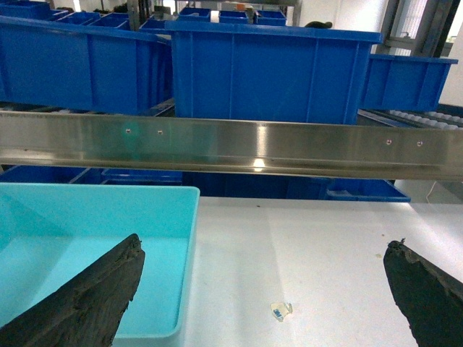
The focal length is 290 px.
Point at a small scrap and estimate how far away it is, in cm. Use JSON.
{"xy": [280, 310], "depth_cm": 38.0}
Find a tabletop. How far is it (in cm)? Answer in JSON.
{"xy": [325, 253], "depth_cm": 48.3}
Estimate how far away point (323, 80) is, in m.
0.492
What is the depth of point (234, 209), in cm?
57.9
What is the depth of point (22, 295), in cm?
38.5
